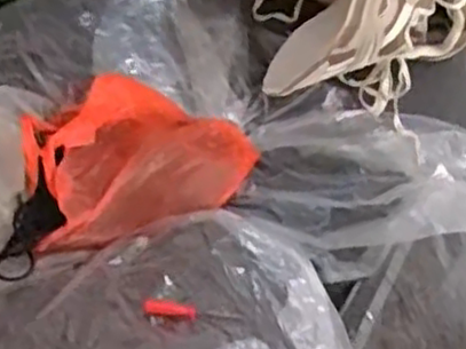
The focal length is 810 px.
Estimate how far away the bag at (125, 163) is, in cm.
92.7
